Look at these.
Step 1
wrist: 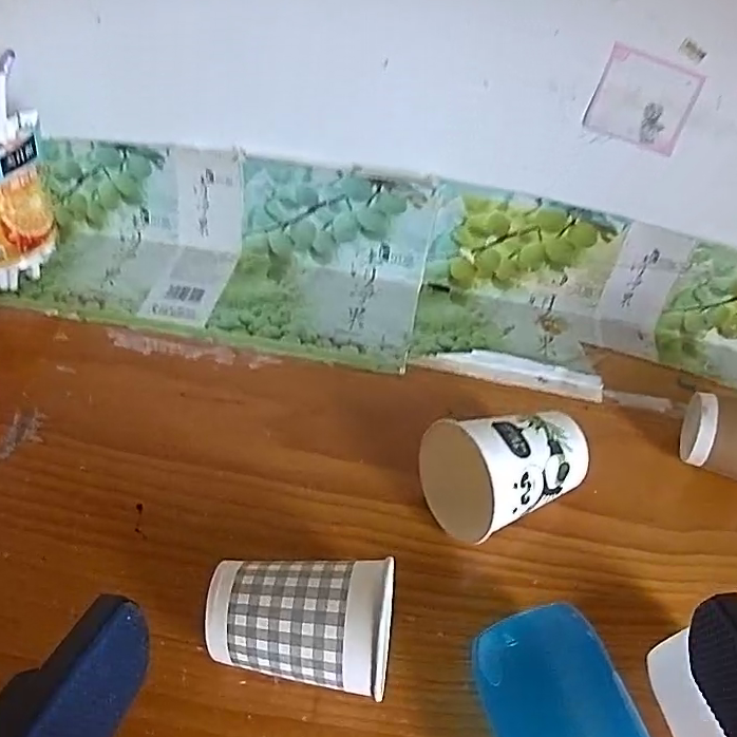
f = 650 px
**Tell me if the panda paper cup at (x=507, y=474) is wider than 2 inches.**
yep

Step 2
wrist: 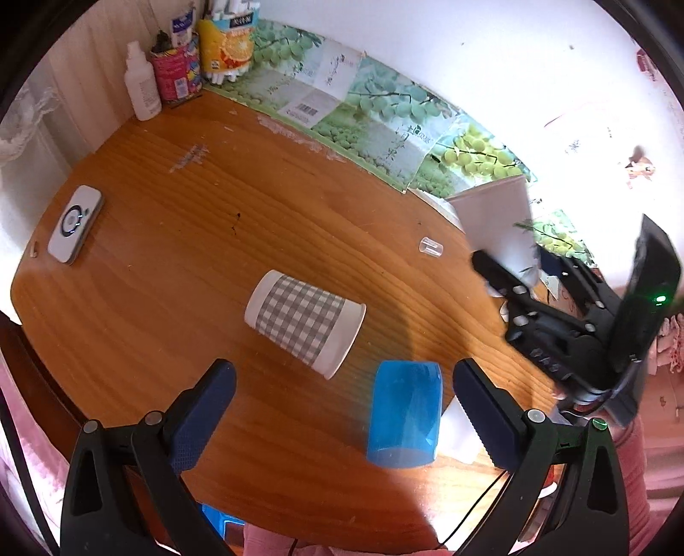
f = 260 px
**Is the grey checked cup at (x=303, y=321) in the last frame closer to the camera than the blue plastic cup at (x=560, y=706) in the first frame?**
yep

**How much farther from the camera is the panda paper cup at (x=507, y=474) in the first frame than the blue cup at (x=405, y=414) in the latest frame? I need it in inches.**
5.7 inches

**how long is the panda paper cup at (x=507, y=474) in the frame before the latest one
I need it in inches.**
4.1 inches

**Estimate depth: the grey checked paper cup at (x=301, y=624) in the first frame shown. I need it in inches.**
11.1 inches

